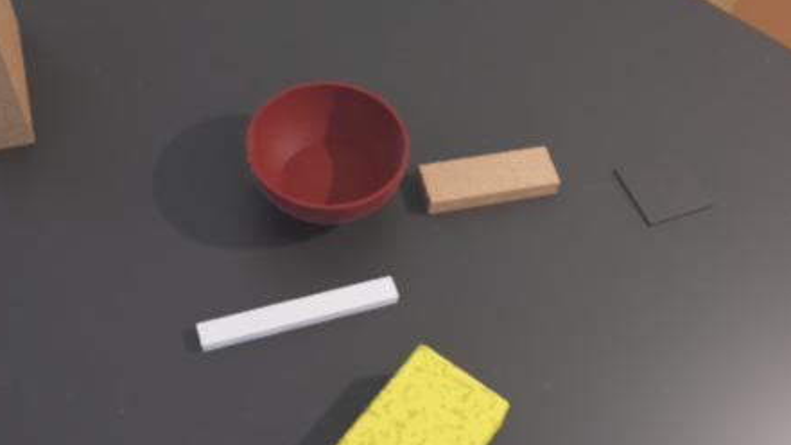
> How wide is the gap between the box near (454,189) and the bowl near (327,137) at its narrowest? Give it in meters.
0.02 metres.
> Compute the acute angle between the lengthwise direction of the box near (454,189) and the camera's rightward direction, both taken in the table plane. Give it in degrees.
14°.
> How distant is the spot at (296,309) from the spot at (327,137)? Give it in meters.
0.13 metres.
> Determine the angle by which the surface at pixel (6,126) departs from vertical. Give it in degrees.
0°.
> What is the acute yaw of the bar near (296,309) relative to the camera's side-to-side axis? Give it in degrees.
19°.
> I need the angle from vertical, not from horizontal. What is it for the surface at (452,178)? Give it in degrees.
90°.
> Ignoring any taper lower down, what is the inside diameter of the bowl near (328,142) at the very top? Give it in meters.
0.10 metres.
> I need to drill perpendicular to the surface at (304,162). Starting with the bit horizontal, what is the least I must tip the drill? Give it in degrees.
90°.
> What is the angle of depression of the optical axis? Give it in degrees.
55°.
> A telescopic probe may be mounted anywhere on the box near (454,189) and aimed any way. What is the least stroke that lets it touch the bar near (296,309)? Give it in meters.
0.06 metres.
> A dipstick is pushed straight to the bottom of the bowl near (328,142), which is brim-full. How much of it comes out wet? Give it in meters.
0.04 metres.
